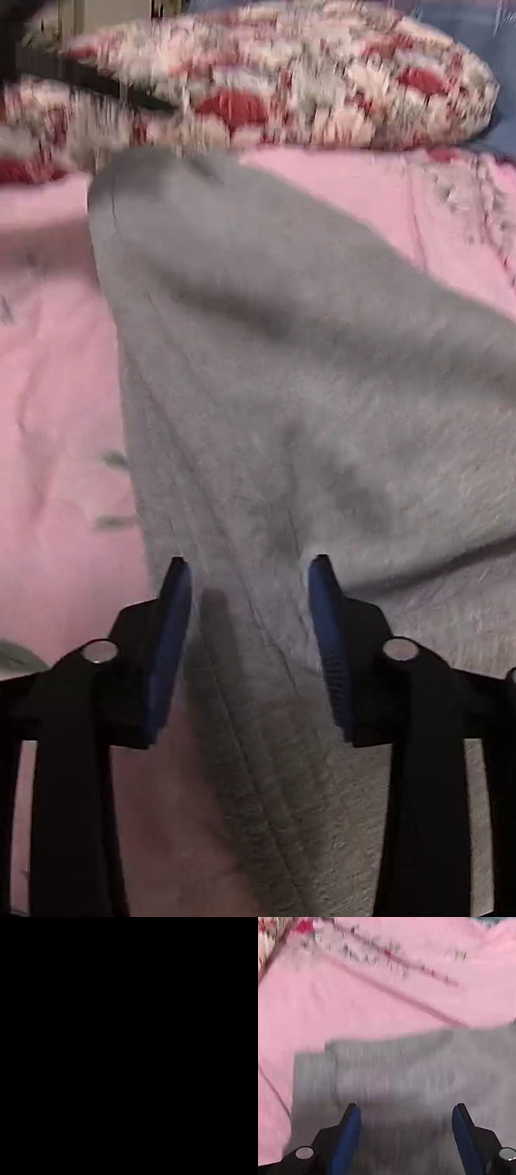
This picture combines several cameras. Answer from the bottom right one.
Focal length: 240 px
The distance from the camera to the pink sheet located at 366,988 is 33.9 centimeters.
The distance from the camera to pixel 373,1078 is 18.5 centimeters.
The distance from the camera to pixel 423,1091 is 18.0 centimeters.
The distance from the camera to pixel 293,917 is 42.1 centimeters.
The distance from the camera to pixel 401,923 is 48.4 centimeters.
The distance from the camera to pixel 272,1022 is 27.7 centimeters.
